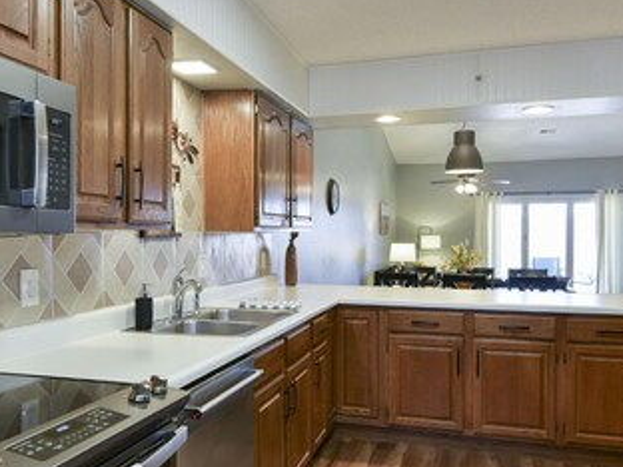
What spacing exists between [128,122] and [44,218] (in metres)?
0.66

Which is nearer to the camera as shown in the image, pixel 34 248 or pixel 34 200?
pixel 34 200

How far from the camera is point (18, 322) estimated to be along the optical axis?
1910mm

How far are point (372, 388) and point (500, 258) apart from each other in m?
7.55

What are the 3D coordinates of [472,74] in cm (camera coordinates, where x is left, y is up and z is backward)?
(-95, 94, -378)

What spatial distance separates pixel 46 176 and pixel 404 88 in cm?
289

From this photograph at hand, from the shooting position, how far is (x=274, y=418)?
95.8 inches

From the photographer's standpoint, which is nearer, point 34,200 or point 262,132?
point 34,200

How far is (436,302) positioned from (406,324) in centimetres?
21

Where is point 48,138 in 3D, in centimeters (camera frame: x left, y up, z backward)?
(61, 22, -141)

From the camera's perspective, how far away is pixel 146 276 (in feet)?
8.91

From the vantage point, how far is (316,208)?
6013mm

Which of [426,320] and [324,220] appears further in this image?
[324,220]

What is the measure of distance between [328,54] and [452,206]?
292 inches

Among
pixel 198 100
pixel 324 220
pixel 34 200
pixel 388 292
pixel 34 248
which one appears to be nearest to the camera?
pixel 34 200

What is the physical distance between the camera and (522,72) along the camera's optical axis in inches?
145

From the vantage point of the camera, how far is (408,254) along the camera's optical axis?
9.72m

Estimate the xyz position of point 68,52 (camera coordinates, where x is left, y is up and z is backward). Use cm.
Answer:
(67, 50, -171)

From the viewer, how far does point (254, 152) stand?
3.26m

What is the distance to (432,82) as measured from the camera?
3855mm

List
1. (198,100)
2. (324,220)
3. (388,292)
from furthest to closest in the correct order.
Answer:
(324,220) > (388,292) > (198,100)

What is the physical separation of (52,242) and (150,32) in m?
0.81

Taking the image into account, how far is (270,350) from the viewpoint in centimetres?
239
